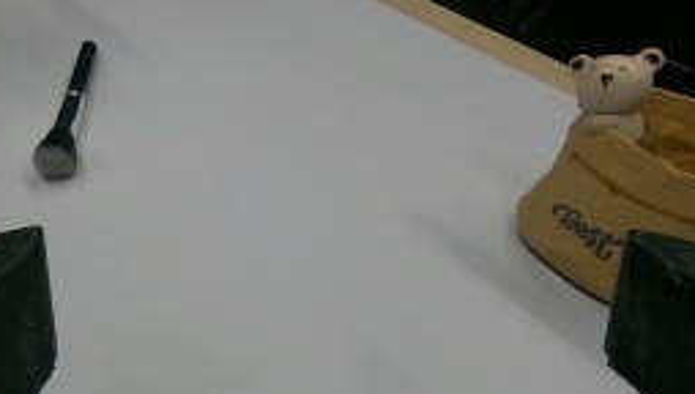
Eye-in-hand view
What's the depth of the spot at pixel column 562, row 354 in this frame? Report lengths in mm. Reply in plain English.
The camera sees the spot at pixel column 562, row 354 at a depth of 261 millimeters.
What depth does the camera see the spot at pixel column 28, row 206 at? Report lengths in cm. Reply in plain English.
The depth of the spot at pixel column 28, row 206 is 27.2 centimeters.
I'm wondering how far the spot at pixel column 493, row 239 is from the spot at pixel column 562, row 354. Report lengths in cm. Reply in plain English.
The estimated distance from the spot at pixel column 493, row 239 to the spot at pixel column 562, row 354 is 7.1 centimeters.
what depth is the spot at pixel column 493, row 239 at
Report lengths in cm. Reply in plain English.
The spot at pixel column 493, row 239 sits 31.4 centimeters from the camera.
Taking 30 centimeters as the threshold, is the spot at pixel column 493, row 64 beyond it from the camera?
yes
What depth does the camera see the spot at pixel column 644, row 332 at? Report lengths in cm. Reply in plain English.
The spot at pixel column 644, row 332 appears at a camera distance of 8.8 centimeters.
